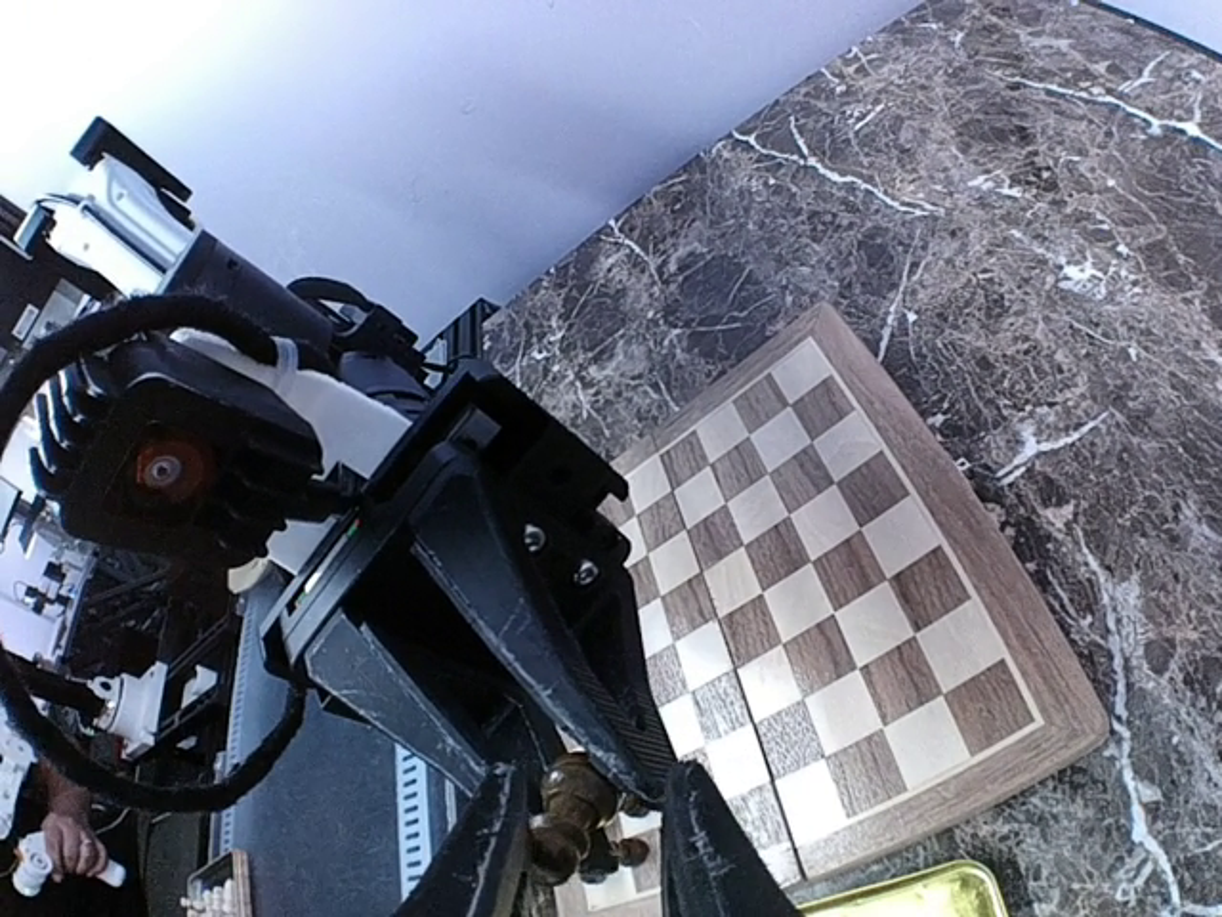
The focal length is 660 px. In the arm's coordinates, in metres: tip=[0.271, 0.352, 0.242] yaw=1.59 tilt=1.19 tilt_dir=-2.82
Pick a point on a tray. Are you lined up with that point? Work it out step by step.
Tray: pixel (957, 889)
Going straight down, the gripper lands at: (653, 801)
Gap right in the image ~ 0.018 m
Gap up in the image ~ -0.036 m
Image right, in the arm's axes = (cos(yaw), sin(yaw)) = (cos(1.59), sin(1.59)) = (-0.019, 1.000)
Image up, in the arm's axes = (-sin(yaw), cos(yaw)) = (-1.000, -0.019)
Move = gap right * image right + gap up * image up = 0.018 * (-0.019, 1.000) + (-0.036) * (-1.000, -0.019) = (0.036, 0.019) m
New position = tip + move = (0.271, 0.352) + (0.036, 0.019) = (0.307, 0.371) m
Distance to move = sqrt(0.036**2 + 0.019**2) = 0.041 m
Lined up (within 0.02 m)? 0.041 >= 0.02, so no
